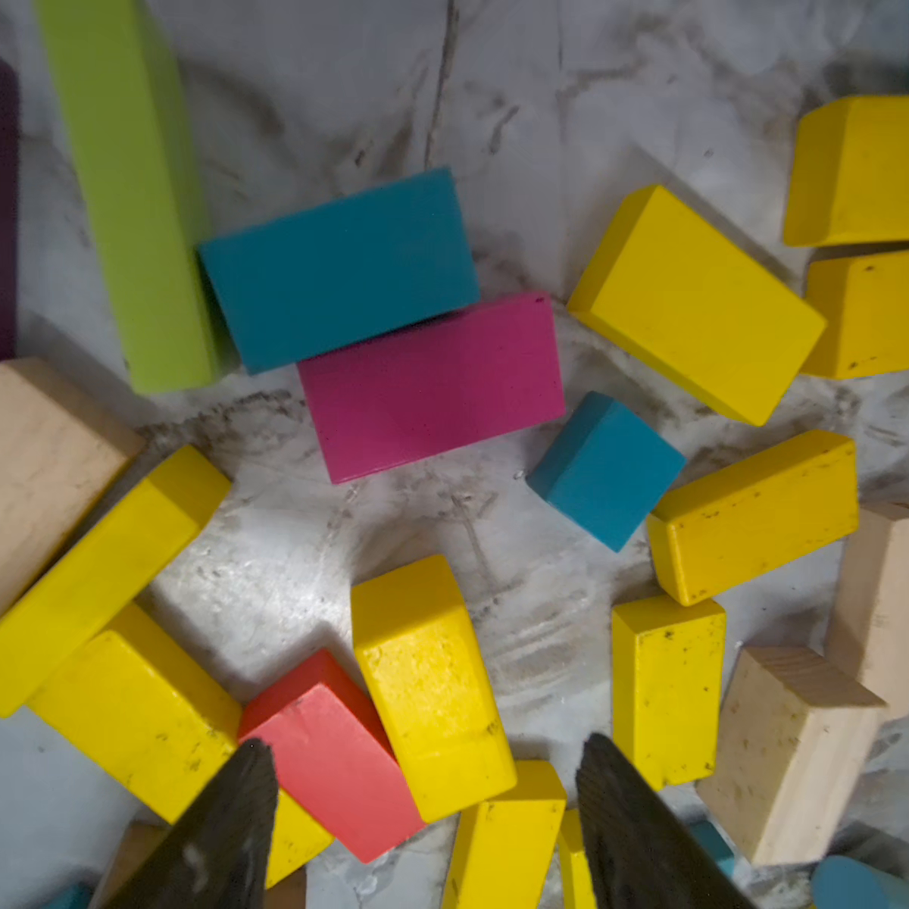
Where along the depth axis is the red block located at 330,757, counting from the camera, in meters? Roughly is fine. Roughly 0.14 m.
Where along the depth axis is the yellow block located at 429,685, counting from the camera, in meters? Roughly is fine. Roughly 0.13 m.
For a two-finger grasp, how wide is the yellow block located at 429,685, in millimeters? Roughly 28 mm.
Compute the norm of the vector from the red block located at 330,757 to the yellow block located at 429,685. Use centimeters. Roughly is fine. Roughly 4 cm.
